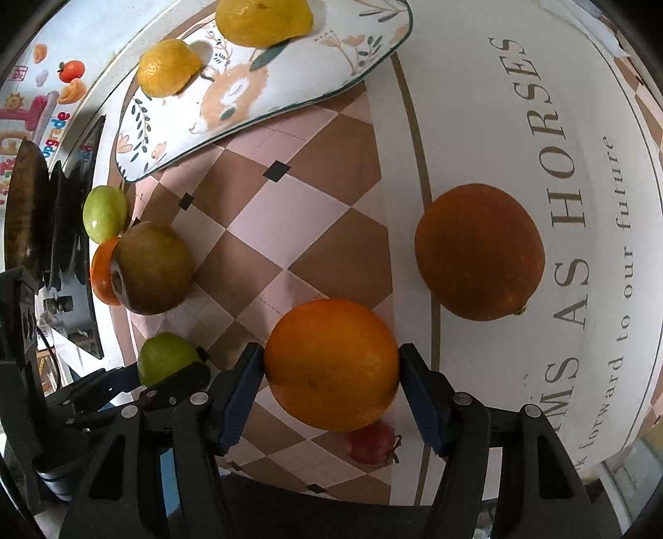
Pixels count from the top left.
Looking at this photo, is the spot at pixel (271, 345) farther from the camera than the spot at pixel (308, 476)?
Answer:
No
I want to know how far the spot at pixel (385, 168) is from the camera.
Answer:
12.6 cm
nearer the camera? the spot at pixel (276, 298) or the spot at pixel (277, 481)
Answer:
The spot at pixel (276, 298)
